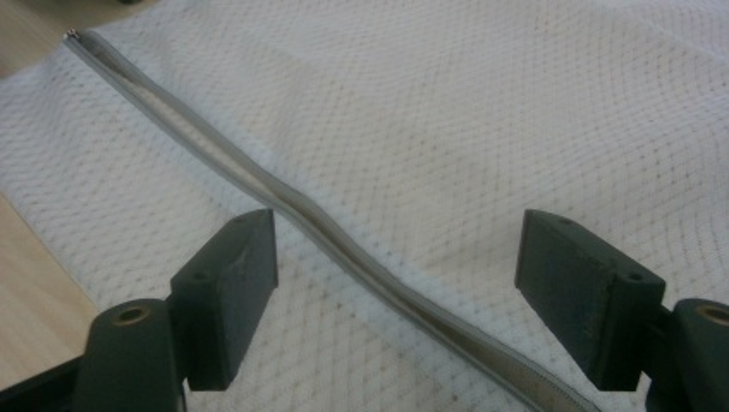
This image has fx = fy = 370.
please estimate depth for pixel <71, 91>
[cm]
21.8 centimetres.
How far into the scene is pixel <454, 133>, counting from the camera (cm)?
20.2 centimetres.
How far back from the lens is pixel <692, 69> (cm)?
21.7 centimetres.
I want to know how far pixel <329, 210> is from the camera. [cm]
17.4 centimetres.
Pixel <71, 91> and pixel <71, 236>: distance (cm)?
10.1 centimetres.
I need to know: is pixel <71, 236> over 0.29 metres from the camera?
Nope.
